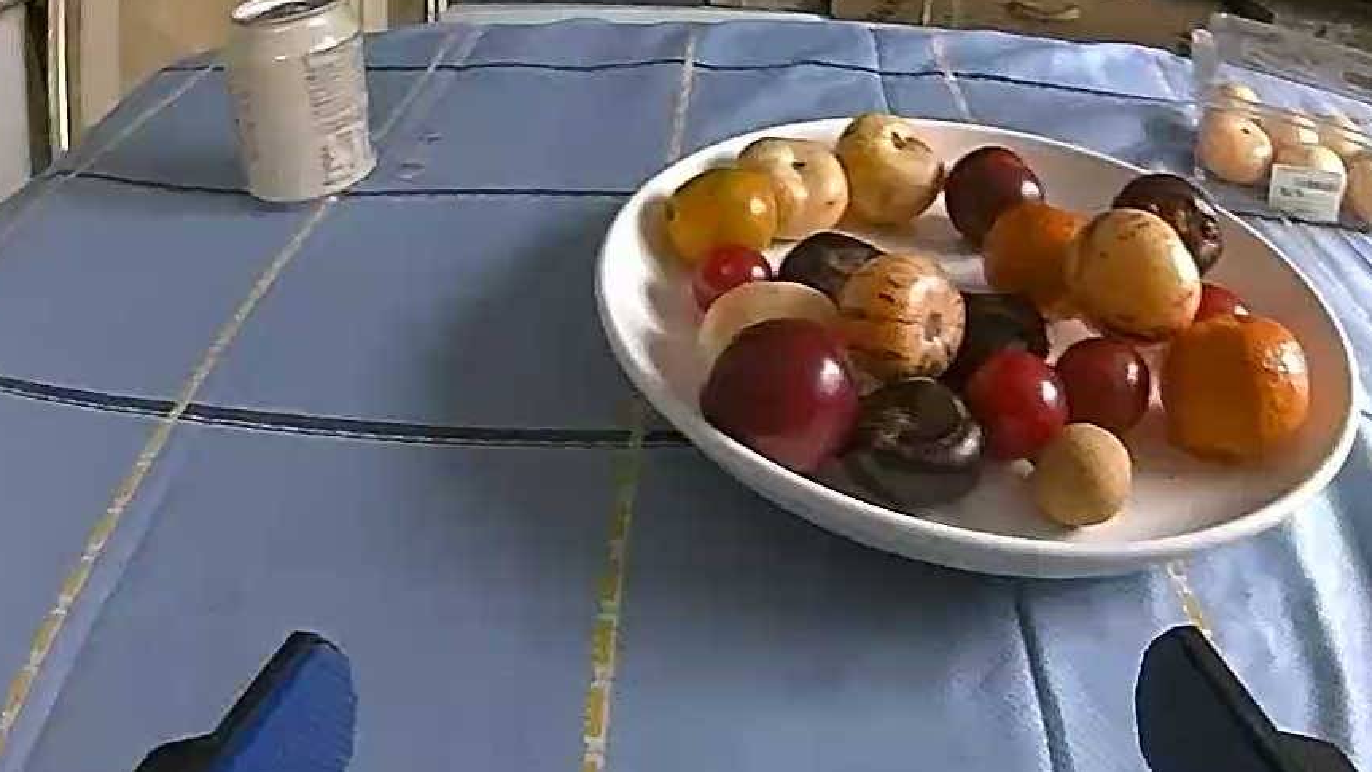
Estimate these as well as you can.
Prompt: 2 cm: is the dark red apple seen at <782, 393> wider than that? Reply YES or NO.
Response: YES

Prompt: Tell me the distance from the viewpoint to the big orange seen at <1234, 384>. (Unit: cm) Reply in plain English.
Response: Relative to the camera, the big orange seen at <1234, 384> sits at a depth of 26.2 cm.

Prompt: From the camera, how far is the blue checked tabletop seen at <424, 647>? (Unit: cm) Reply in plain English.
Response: The blue checked tabletop seen at <424, 647> sits 22.7 cm from the camera.

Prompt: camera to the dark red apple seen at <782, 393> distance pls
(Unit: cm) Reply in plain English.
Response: Relative to the camera, the dark red apple seen at <782, 393> sits at a depth of 24.1 cm.

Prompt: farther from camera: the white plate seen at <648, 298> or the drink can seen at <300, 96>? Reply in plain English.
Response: In this photo, of the white plate seen at <648, 298> and the drink can seen at <300, 96>, the more distant one is the drink can.

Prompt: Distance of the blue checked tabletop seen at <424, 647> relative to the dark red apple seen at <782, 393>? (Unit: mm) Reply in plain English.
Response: A string stretched from the dark red apple seen at <782, 393> to the blue checked tabletop seen at <424, 647> would measure 110 mm.

